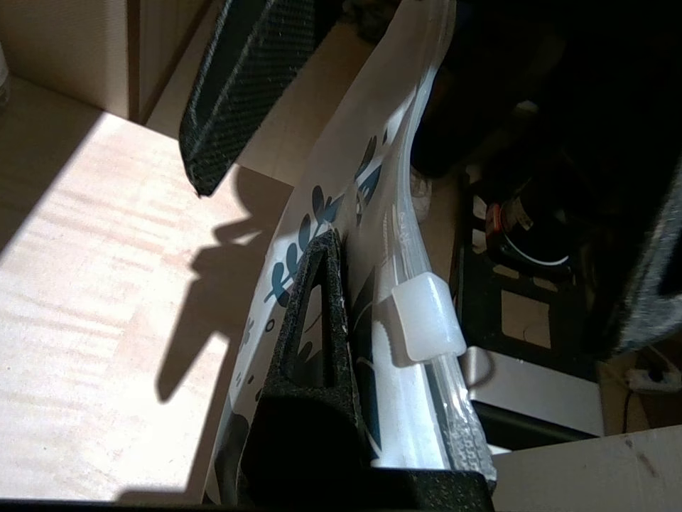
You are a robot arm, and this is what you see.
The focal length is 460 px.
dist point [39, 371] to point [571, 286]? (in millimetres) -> 508
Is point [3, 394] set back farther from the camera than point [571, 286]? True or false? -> false
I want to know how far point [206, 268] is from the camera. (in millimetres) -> 280
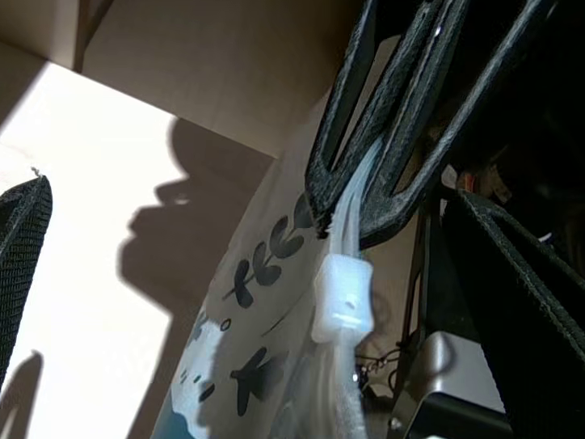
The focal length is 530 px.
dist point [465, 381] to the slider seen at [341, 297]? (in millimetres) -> 399
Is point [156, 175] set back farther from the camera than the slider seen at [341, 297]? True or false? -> true
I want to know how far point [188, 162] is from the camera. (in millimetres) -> 327
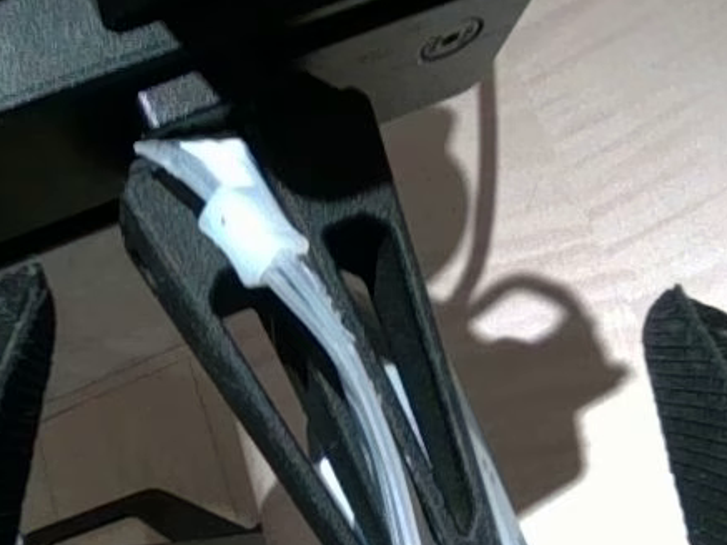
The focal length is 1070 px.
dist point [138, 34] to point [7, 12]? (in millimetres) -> 20
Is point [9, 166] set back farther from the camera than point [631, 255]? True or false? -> false
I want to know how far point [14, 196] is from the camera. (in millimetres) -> 174
